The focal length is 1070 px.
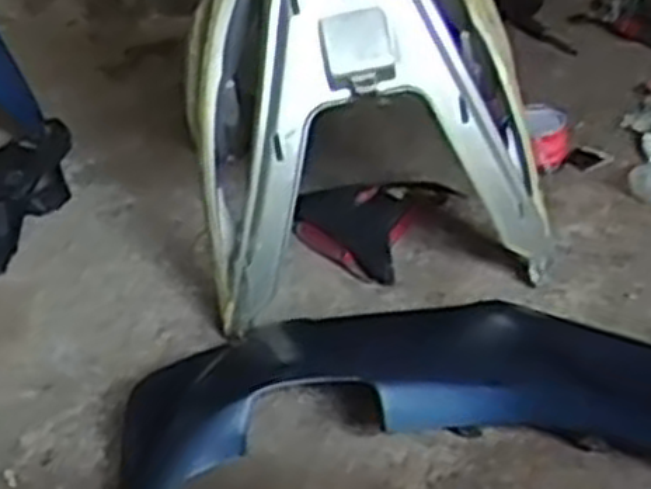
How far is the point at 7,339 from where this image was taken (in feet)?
4.11

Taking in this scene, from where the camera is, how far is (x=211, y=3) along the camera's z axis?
1.17 meters

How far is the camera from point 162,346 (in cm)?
123.3

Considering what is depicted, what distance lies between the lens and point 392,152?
1397mm

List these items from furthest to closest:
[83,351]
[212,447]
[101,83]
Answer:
[101,83], [83,351], [212,447]

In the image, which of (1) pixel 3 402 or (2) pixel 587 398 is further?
(1) pixel 3 402

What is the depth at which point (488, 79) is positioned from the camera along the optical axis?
119.9 centimetres

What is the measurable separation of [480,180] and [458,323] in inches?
6.70

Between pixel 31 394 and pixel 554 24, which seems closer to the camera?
pixel 31 394

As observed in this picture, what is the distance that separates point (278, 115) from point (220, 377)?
0.906 feet

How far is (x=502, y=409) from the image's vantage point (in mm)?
1031

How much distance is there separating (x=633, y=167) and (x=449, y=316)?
475mm

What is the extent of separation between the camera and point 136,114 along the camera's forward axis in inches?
71.91

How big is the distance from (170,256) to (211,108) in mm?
268

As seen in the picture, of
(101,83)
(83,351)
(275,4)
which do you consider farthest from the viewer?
(101,83)

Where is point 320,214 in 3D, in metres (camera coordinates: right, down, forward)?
(-0.006, -0.039, 1.361)

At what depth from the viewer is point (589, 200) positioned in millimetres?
1419

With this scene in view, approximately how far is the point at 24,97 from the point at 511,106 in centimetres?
78.4

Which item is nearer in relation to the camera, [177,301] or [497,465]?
[497,465]

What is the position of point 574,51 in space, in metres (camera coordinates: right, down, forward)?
(0.424, -0.329, 1.836)

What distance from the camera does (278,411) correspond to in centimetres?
110.0

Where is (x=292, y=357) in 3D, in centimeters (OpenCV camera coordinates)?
(-3.4, 11.4, 108.5)

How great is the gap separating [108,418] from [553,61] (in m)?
1.08
